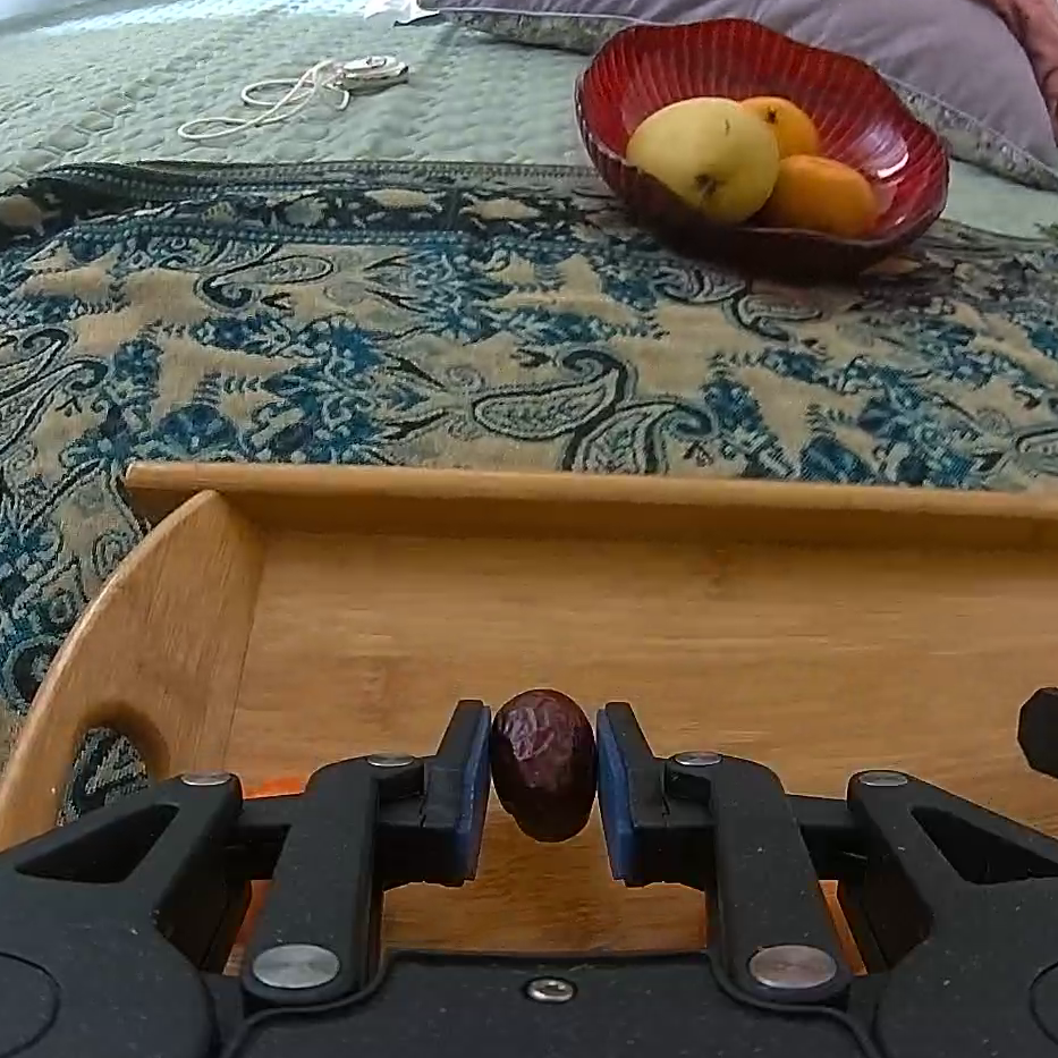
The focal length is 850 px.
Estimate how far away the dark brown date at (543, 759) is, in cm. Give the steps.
Real size ≈ 2.7 cm
Edge pixels: (543, 688), (543, 841)
Apparent size = 841 − 688 = 153 px
Depth = focal length × real size / apparent size = 850 × 2.7 / 153 = 15.0 cm
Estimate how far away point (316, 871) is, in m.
0.074
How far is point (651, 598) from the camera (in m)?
0.227
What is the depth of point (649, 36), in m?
0.456
